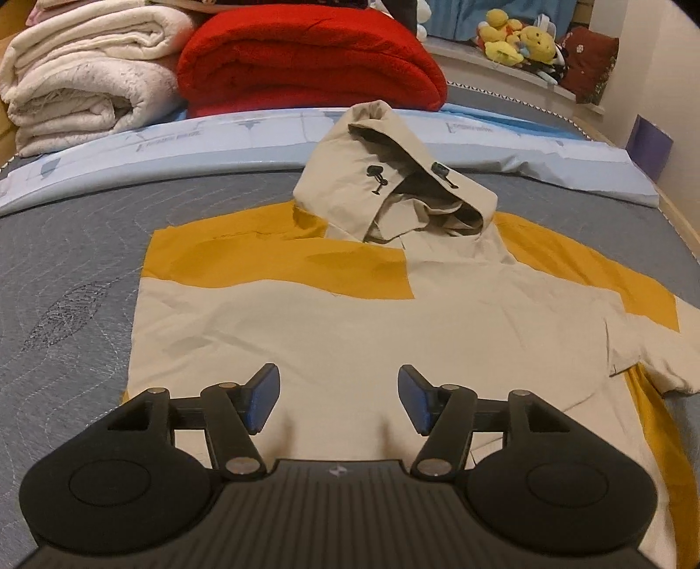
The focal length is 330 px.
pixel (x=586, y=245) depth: 44.8 centimeters
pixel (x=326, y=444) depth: 23.0 centimeters
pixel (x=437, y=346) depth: 29.4 centimeters
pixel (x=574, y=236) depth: 45.9 centimeters
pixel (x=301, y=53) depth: 50.4 centimeters
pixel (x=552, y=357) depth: 29.7 centimeters
